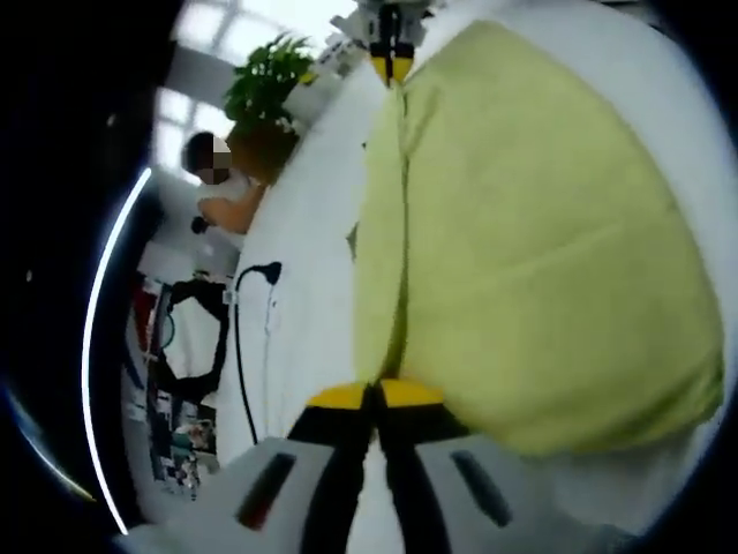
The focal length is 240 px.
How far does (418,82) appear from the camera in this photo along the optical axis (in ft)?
0.70

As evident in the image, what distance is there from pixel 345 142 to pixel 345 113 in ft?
0.46

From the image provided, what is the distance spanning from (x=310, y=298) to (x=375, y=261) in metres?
0.11

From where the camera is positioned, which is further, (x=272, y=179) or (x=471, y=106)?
(x=272, y=179)

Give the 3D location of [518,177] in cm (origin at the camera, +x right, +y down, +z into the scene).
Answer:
(7.6, -5.1, 10.5)

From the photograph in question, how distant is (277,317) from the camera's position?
0.30 metres

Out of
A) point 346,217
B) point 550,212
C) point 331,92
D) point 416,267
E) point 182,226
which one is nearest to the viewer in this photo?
point 550,212

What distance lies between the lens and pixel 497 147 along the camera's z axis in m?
0.12

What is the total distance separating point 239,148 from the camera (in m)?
0.64

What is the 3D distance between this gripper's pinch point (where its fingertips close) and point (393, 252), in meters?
0.07

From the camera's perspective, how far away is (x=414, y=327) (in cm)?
12.5

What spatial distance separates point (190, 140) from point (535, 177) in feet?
4.19

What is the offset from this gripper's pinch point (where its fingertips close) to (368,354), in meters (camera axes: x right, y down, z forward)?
(-0.002, -0.006, 0.001)

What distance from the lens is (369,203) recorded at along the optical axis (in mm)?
184

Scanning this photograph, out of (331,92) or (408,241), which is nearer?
(408,241)

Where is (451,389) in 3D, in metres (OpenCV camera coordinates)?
(0.034, 0.052, 0.096)

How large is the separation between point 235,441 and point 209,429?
151.50 inches

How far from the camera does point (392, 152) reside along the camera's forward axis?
0.19 m

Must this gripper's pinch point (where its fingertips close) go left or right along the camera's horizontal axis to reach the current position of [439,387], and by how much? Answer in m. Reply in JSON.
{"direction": "right", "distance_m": 0.032}

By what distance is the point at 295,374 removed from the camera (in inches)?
8.65

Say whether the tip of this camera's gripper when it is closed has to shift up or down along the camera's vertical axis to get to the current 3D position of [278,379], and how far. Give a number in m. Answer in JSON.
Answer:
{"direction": "down", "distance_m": 0.074}

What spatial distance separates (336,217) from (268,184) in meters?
0.67

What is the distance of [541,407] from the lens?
0.216 ft

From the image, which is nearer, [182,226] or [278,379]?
[278,379]

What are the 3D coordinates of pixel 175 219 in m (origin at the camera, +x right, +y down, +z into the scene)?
(-4.206, -1.122, 3.666)

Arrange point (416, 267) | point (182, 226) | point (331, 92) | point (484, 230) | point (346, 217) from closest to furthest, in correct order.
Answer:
point (484, 230) < point (416, 267) < point (346, 217) < point (331, 92) < point (182, 226)

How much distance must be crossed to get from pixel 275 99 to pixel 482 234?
2.648 feet
